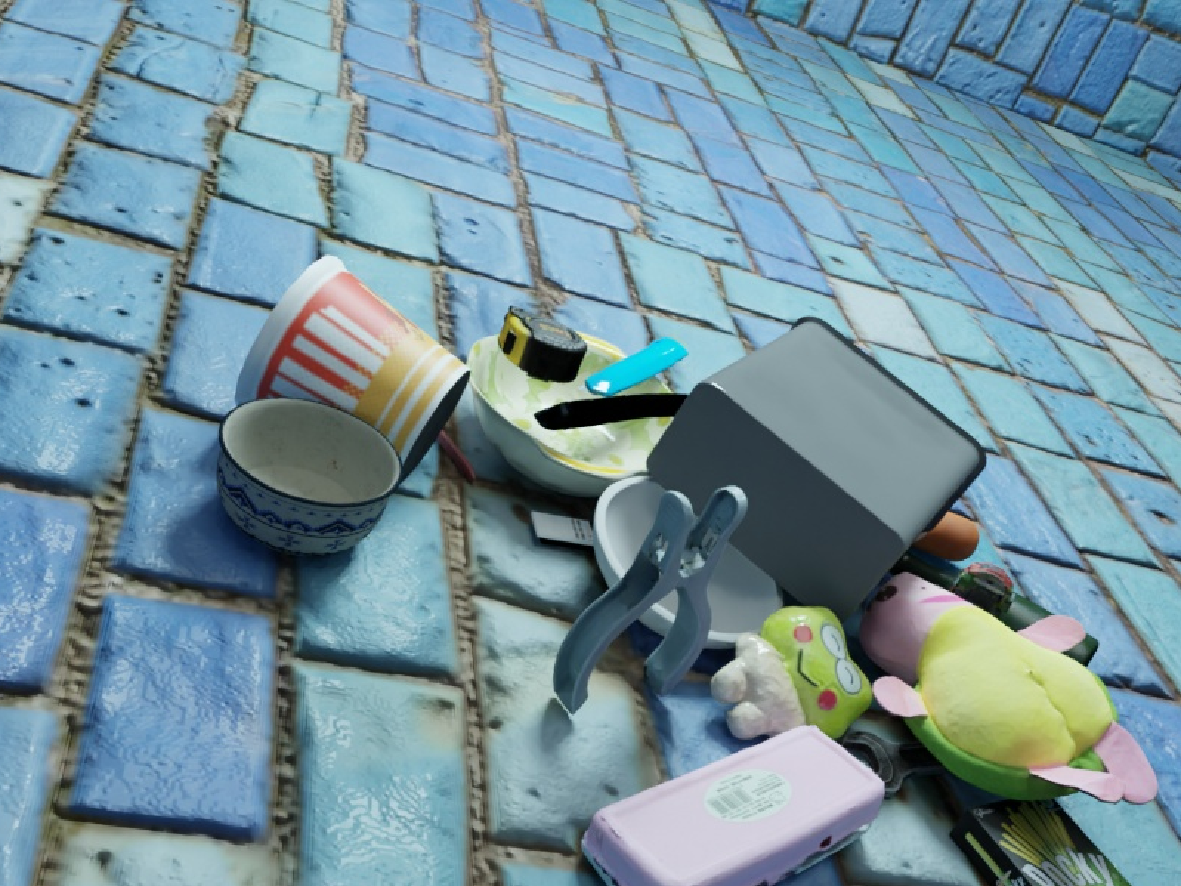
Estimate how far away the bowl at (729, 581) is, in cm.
94.7
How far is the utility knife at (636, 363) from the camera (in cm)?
109.1
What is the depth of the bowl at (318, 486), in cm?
86.3
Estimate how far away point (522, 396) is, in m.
1.024
